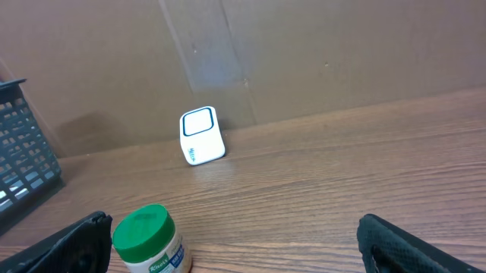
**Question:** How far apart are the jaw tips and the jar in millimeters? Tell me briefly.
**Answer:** Looks like 203 mm.

